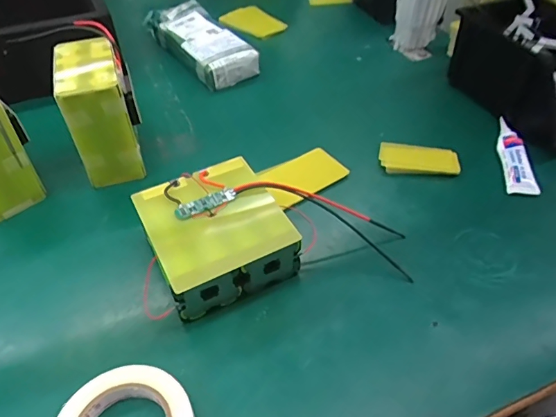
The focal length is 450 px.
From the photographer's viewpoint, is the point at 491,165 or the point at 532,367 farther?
the point at 491,165

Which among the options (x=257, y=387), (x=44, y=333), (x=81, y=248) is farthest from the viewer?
(x=81, y=248)

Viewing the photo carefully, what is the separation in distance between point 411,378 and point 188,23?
0.73 metres

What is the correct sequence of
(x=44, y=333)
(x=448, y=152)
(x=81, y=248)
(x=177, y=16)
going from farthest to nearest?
(x=177, y=16) > (x=448, y=152) > (x=81, y=248) > (x=44, y=333)

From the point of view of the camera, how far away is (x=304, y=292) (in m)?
0.49

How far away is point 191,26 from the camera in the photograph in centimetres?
84.2

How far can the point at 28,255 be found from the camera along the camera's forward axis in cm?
54.0

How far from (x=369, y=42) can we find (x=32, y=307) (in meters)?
0.72

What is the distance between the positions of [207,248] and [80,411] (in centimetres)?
17.6

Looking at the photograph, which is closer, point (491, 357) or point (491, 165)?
point (491, 357)

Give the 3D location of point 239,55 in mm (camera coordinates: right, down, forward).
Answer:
(-65, -258, 759)

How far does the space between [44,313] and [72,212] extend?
0.15 meters

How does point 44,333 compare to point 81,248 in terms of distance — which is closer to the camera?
point 44,333

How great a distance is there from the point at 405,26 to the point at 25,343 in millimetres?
756

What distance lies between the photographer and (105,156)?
0.57 meters

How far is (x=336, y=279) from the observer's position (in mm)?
493

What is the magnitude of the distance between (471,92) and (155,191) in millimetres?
627

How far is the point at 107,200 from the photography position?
59.4cm

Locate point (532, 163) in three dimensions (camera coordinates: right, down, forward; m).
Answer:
(0.357, -0.064, 0.630)

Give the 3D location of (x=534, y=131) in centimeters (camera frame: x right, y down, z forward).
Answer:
(37.2, -11.2, 65.4)

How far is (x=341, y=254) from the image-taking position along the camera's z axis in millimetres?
515

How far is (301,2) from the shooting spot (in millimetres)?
1070

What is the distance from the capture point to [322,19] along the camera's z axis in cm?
101.1
